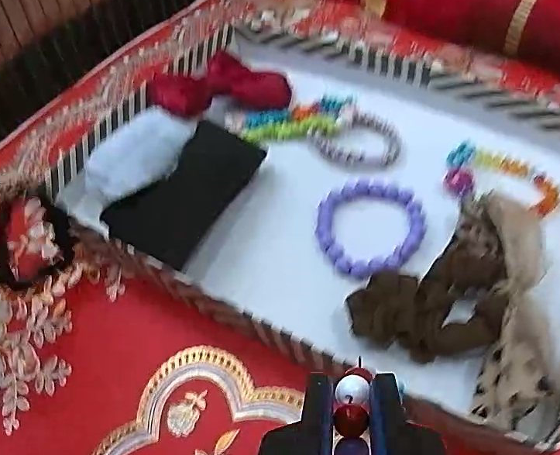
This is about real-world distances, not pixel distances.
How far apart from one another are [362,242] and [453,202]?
65mm

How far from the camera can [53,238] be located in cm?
30.8

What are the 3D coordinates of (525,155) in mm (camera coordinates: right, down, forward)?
(170, -54, 301)

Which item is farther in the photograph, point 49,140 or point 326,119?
point 49,140

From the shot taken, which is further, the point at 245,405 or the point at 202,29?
the point at 202,29

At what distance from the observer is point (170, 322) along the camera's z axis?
0.837 feet

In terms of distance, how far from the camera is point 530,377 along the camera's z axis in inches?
6.81

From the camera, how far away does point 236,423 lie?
214 millimetres

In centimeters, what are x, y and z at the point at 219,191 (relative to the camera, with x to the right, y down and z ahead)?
(-3.5, -2.1, 27.2)

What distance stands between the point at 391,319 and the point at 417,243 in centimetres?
6.1

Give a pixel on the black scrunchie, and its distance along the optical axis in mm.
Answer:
(33,240), 311 mm

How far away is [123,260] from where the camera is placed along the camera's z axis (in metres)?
0.26

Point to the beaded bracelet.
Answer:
(352, 453)

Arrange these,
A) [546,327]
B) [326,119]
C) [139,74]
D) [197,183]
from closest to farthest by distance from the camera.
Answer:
[546,327] < [197,183] < [326,119] < [139,74]

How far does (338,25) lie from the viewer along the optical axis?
1.458 ft

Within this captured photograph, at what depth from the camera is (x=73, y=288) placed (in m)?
0.28

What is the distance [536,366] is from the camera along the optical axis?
0.579 ft

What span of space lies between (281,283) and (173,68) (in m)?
0.20

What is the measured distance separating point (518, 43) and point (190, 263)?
330mm
